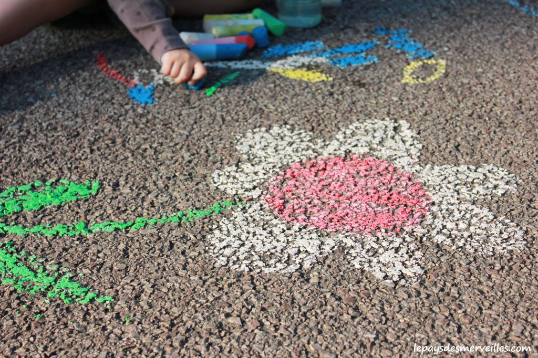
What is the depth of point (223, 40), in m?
2.416
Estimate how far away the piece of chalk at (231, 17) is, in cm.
265.4
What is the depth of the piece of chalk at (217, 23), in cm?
259.8
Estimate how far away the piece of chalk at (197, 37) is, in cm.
244.9
